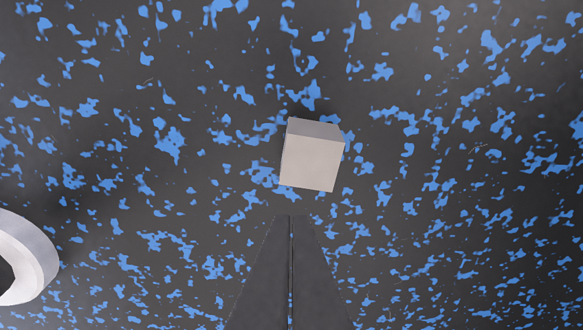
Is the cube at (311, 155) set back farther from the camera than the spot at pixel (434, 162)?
no
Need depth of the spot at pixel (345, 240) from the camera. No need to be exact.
The depth is 0.24m.
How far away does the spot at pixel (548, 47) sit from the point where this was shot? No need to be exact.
It's about 0.17m away.
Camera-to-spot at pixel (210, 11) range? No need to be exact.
Depth: 0.16m.
